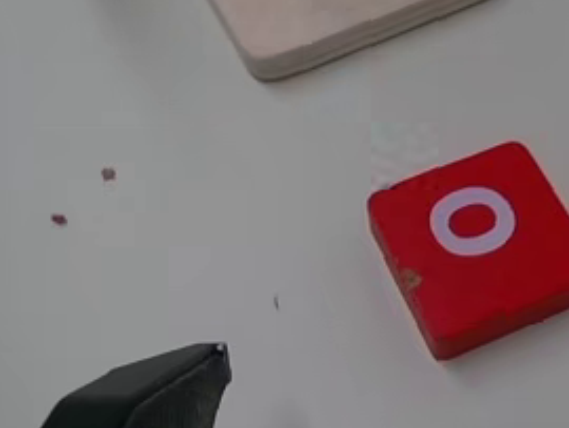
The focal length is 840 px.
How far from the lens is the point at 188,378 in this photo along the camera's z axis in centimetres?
9.2

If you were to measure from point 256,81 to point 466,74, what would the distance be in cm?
4.4

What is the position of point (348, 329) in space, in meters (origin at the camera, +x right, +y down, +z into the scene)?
(0.012, 0.021, 0.148)

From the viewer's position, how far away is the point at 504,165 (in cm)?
14.8

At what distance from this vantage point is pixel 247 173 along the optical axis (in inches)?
6.68

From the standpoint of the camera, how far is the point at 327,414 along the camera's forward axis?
14.0 cm

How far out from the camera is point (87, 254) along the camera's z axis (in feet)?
0.540

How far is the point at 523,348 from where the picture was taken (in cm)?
14.1

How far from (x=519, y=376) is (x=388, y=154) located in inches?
2.08

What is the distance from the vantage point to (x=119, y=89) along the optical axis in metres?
0.186

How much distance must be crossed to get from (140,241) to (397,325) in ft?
0.170

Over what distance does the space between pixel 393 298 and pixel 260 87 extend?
57mm

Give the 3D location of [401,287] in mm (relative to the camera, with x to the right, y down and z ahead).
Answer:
(20, 13, 143)

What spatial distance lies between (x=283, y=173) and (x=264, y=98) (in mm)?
19

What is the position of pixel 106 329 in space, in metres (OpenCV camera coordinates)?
(-0.031, 0.021, 0.155)

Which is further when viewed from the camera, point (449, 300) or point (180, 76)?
point (180, 76)

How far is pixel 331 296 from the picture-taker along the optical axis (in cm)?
15.3

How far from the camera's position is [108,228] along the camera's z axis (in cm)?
16.7

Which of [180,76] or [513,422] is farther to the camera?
[180,76]
